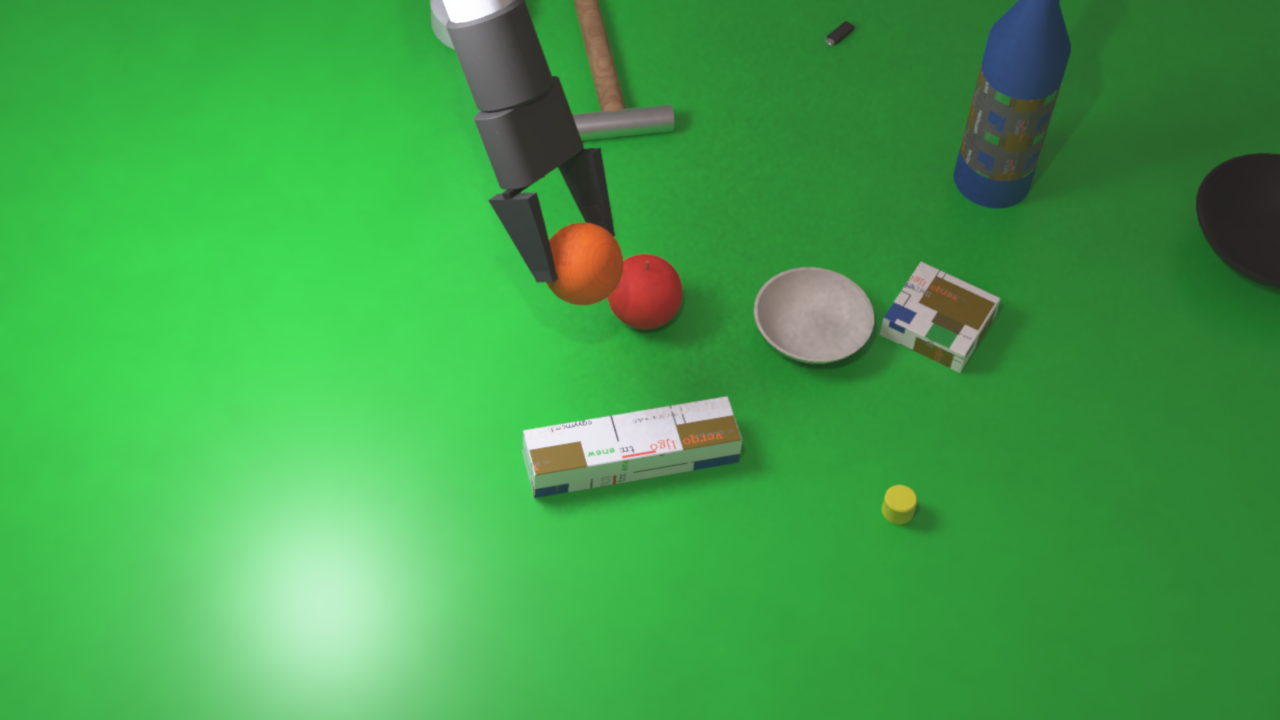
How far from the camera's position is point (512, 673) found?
1.72 meters

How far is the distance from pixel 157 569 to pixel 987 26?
1031 millimetres

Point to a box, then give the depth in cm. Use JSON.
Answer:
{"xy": [940, 317], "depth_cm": 193.2}

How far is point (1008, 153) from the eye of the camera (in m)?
1.99

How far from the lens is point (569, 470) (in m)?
1.80

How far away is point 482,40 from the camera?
1676 mm

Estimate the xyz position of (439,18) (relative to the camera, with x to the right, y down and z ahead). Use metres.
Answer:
(-0.202, -0.344, 2.126)

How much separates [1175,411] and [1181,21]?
0.52 meters

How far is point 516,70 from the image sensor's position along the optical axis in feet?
5.54

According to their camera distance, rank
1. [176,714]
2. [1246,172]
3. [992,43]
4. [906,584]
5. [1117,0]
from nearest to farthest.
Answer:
[176,714]
[906,584]
[992,43]
[1246,172]
[1117,0]

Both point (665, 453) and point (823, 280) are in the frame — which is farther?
point (823, 280)

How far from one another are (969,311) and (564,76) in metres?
0.49

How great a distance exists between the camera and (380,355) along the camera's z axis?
1905mm

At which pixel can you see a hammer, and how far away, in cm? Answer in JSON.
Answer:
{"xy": [610, 88], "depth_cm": 208.9}

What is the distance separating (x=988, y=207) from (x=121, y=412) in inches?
33.14

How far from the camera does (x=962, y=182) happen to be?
2053mm

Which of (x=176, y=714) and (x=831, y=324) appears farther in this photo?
(x=831, y=324)

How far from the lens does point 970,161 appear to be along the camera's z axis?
79.72 inches

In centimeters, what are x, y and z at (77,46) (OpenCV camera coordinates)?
(-56.5, -31.5, 212.0)
